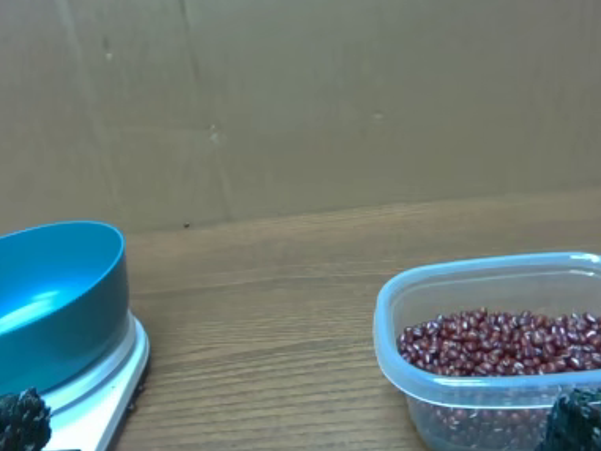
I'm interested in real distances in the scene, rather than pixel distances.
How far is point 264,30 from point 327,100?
0.101m

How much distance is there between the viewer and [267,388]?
1.199 feet

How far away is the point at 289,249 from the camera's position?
557 millimetres

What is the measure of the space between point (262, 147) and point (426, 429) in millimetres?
401

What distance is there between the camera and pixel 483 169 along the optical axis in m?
0.595

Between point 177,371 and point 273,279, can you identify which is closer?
point 177,371

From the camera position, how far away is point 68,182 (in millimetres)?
649

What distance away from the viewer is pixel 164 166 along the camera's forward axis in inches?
24.77

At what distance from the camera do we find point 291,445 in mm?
317

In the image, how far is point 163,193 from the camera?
2.111 feet

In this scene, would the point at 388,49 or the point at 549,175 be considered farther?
the point at 549,175

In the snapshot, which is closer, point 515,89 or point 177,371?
point 177,371

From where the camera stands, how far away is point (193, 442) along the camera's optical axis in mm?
331

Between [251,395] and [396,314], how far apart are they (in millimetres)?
121

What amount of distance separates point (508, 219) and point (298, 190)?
0.789 feet

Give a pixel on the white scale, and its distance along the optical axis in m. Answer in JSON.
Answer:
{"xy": [90, 428], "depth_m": 0.325}

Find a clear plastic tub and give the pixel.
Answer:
(538,354)

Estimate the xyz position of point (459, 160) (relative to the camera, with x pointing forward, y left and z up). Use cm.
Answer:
(59.3, -18.4, 7.5)

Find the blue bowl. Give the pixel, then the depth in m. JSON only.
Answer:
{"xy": [5, 311], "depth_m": 0.420}

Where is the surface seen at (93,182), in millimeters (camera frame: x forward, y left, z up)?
(646, 261, 55)
